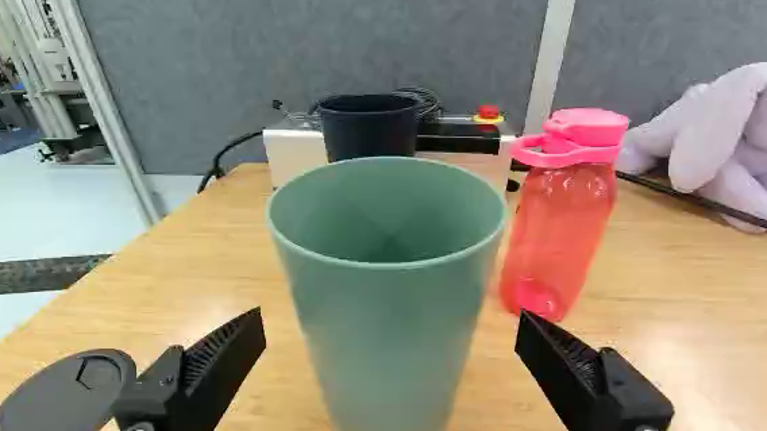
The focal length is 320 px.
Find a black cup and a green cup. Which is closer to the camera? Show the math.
Black cup: at (362, 124), depth ≈ 25.4 cm
Green cup: at (386, 242), depth ≈ 17.2 cm
Compare the depths: 17.2 < 25.4
Closer to the camera: green cup
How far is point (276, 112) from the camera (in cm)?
63.6
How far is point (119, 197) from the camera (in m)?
2.082
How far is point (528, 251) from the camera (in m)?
0.259
